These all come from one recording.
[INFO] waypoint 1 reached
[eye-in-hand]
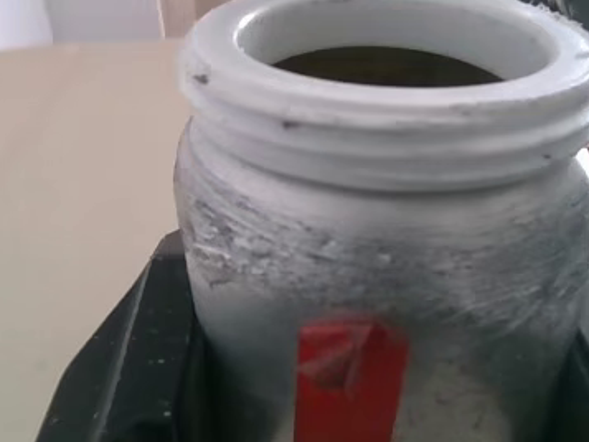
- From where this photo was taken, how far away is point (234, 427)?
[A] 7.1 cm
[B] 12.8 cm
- A
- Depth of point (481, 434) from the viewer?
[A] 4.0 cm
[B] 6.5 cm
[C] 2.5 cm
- B
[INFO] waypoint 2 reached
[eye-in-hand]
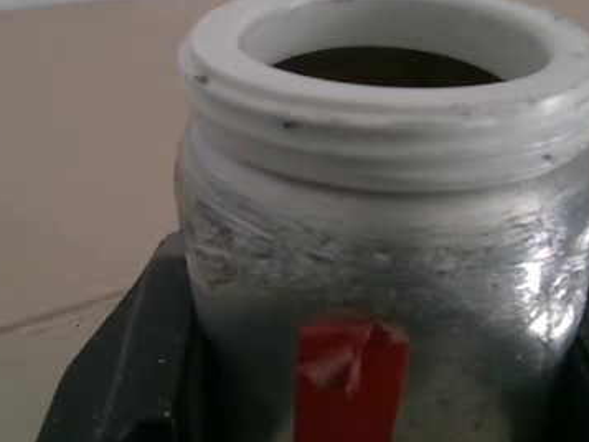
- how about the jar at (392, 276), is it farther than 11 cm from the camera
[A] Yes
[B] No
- B
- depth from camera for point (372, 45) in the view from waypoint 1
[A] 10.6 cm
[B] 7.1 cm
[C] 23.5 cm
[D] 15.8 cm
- B
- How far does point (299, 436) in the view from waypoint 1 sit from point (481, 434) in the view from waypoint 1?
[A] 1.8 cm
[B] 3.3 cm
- A
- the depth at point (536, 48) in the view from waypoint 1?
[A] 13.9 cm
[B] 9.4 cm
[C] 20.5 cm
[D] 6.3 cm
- D
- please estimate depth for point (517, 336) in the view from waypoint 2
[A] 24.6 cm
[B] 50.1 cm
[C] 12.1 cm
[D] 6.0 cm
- D
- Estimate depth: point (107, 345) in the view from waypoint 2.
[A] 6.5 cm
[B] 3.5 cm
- A
